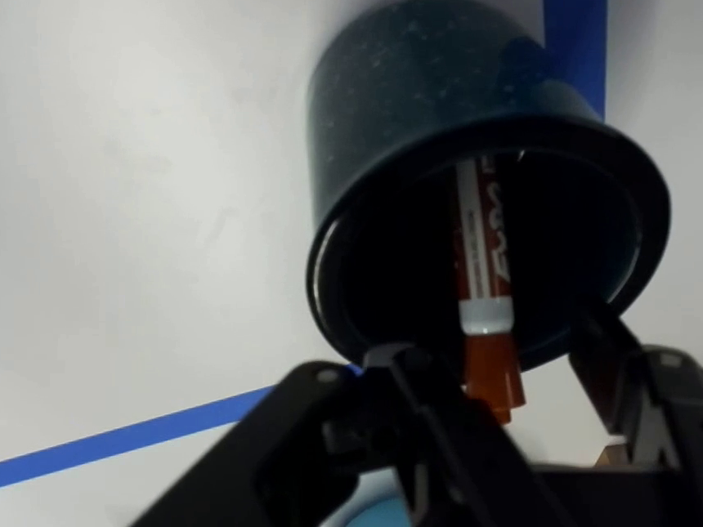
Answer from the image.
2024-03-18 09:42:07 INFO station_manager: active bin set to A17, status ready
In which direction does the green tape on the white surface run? The tape on the white surface is blue rather than green, and strips of it run in more than one direction.
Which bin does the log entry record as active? Bin A17
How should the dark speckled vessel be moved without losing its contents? It should be gripped securely and kept steady so that the item inside does not fall out.
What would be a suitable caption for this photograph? A marker inside a dark speckled cup
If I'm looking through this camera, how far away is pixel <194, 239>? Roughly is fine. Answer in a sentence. That's 269 mm.
